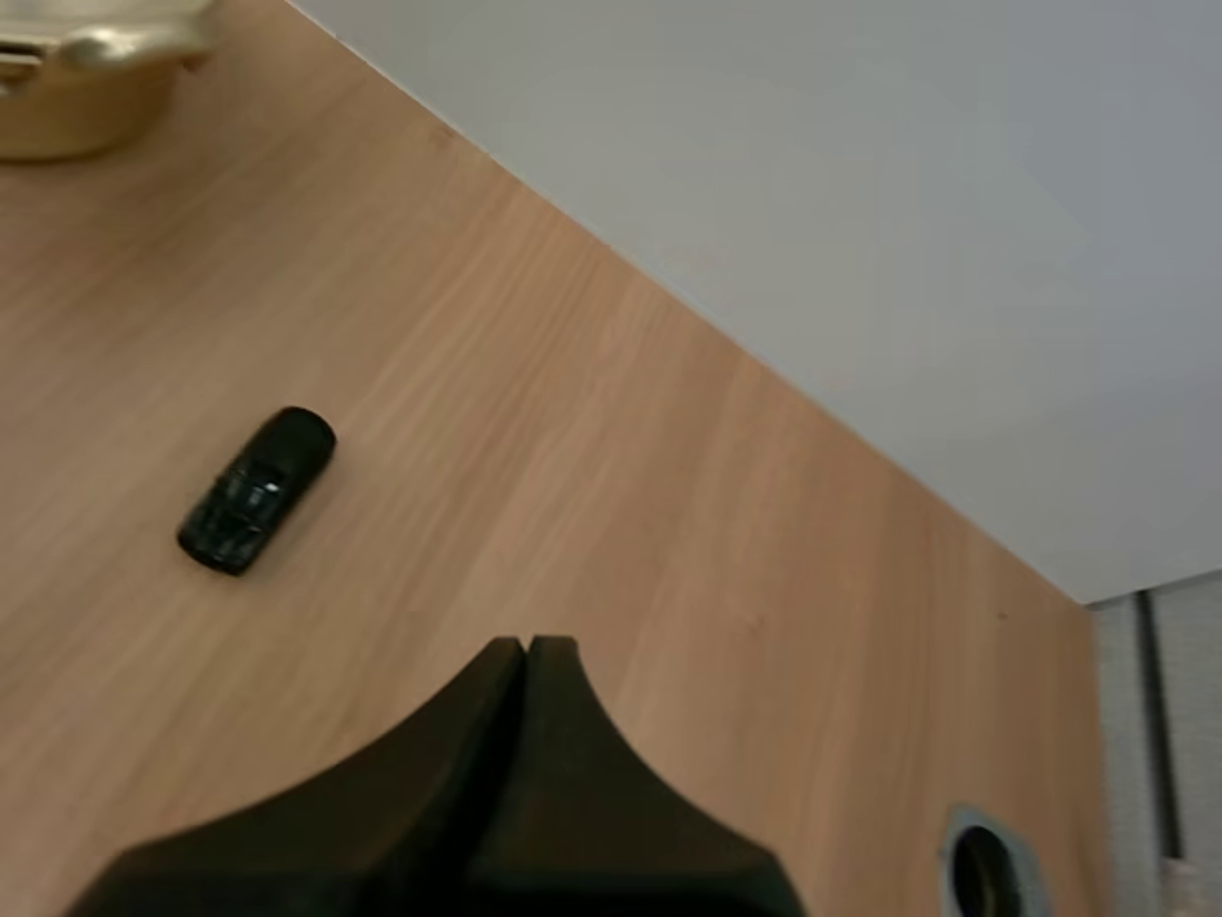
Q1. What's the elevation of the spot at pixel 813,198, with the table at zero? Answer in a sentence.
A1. It's 10.2 centimeters up.

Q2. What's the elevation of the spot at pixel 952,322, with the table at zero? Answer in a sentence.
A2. Its height is 9.9 centimeters.

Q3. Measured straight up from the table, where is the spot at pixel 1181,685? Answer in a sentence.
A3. It's 5.0 centimeters up.

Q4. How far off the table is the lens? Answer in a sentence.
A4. The camera is at 29.1 centimeters.

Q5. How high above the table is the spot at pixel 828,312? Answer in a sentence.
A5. It's 5.5 centimeters up.

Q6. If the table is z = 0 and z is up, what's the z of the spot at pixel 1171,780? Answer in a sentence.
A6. Its height is 3.7 centimeters.

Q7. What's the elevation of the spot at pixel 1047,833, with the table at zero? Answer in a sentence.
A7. It's 0.0 centimeters up.

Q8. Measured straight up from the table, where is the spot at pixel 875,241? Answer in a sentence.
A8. It's 10.5 centimeters up.

